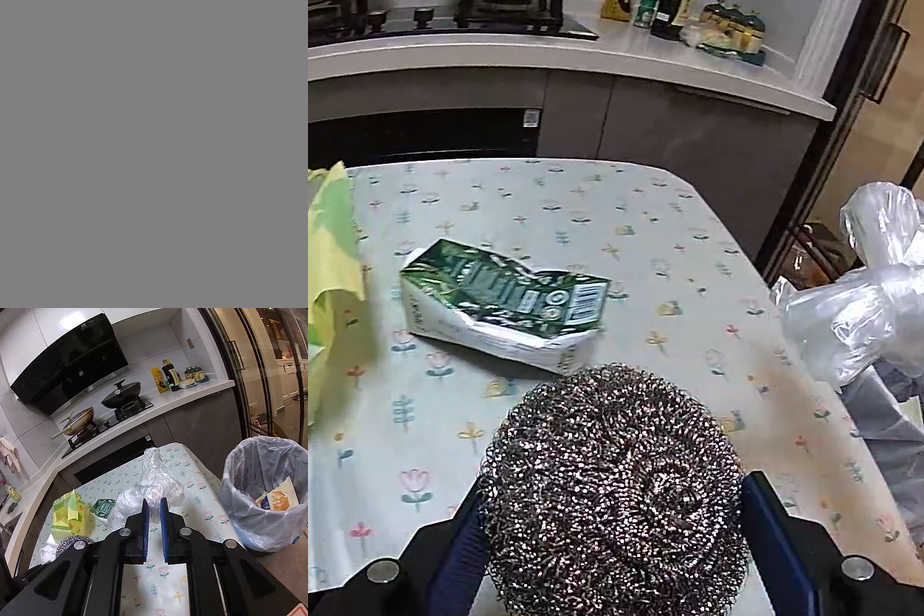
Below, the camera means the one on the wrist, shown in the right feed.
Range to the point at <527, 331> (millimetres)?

237 millimetres

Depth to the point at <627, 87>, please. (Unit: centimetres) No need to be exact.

77 centimetres

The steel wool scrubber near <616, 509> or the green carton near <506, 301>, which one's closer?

the steel wool scrubber

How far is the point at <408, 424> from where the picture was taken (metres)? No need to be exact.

0.22 metres

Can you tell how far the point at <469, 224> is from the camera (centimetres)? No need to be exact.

36 centimetres

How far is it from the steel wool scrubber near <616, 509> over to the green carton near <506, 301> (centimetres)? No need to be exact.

18 centimetres

